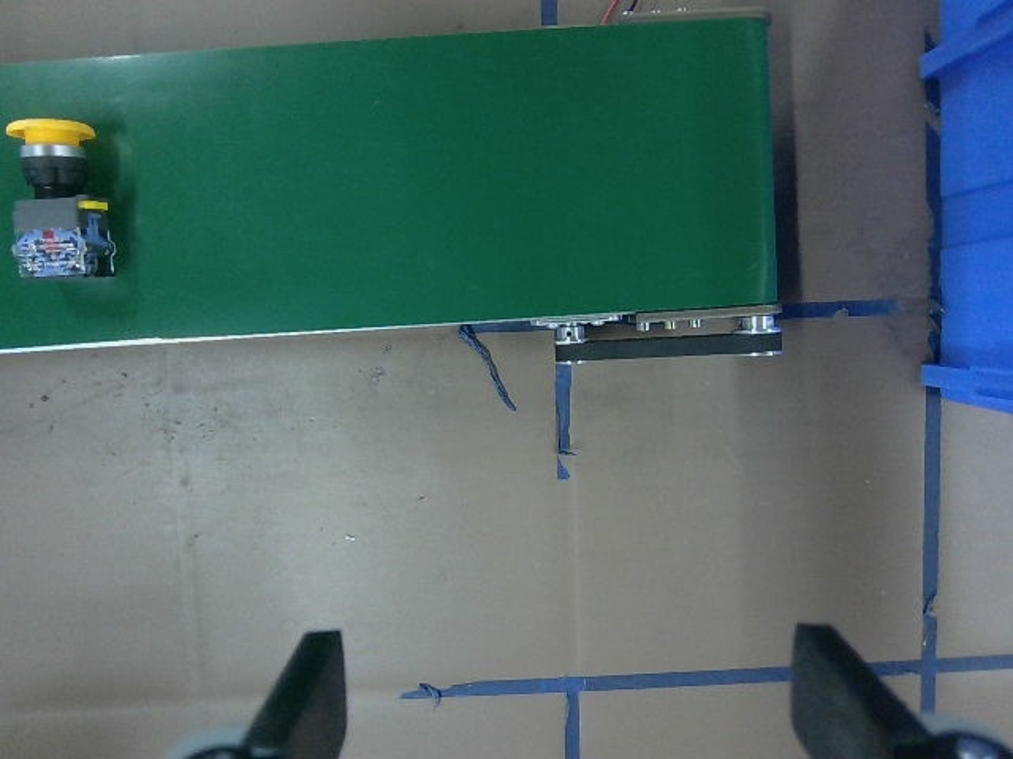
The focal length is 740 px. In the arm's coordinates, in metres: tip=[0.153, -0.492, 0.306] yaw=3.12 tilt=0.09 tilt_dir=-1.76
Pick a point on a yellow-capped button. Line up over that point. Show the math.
Yellow-capped button: pixel (34, 130)
Where the gripper would land: (523, 459)
Offset right in the picture: about -0.246 m
Offset up in the picture: about 0.185 m
Picture right, in the arm's axes = (cos(yaw), sin(yaw)) = (cos(3.12), sin(3.12)) = (-1.000, 0.022)
Picture up, in the arm's axes = (-sin(yaw), cos(yaw)) = (-0.022, -1.000)
Move = offset right * picture right + offset up * picture up = -0.246 * (-1.000, 0.022) + 0.185 * (-0.022, -1.000) = (0.242, -0.190) m
Target = tip + move = (0.153, -0.492) + (0.242, -0.190) = (0.395, -0.682) m
Distance to move = sqrt(0.242^2 + (-0.190)^2) = 0.308 m
Lined up before moving (within 0.02 m)? 0.308 >= 0.02, so no
